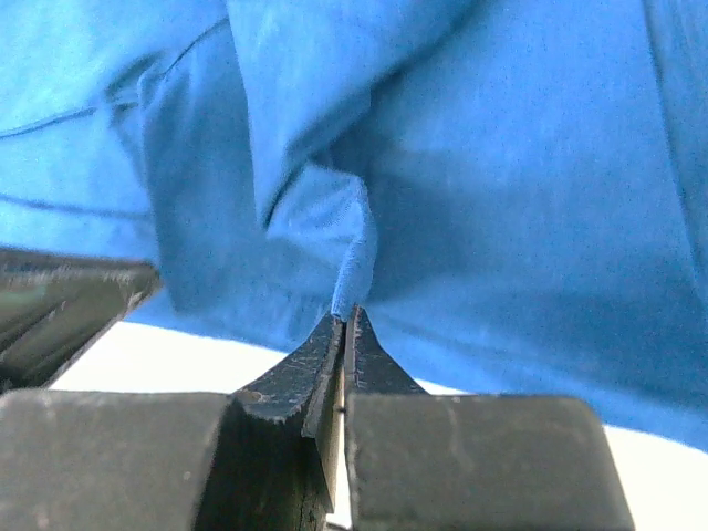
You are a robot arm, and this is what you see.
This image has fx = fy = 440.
Question: Based on this wrist cam shot, is the blue cloth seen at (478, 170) left of where the TCP is now? Return JSON.
Answer: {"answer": false}

Question: I need the approach-axis distance from the fingertips to the blue cloth. Use centimeters. Return JSON.
Answer: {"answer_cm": 5.1}

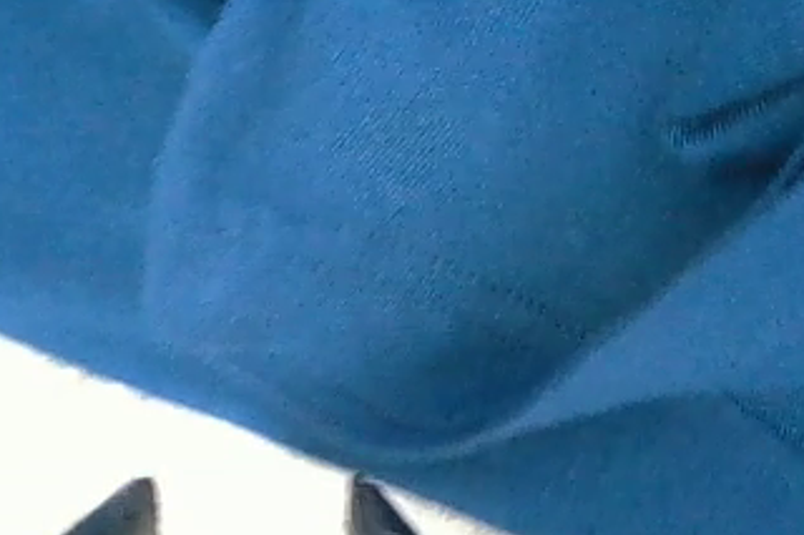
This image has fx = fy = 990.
Question: Based on this wrist cam shot, is the blue cloth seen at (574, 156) left of where the TCP is now? Return JSON.
Answer: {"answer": false}

Question: I need the approach-axis distance from the fingertips to the blue cloth. Use centimeters. Return JSON.
Answer: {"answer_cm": 2.3}

